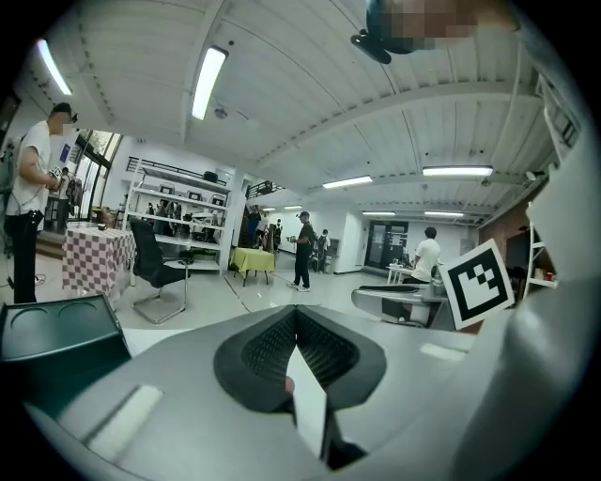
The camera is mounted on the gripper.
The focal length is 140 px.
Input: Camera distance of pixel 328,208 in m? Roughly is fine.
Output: approximately 5.5 meters
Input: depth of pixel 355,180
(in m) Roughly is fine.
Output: approximately 2.8 meters
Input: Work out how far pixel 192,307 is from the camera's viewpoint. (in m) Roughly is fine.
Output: approximately 1.4 meters
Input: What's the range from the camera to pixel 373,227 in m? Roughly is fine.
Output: approximately 5.9 meters
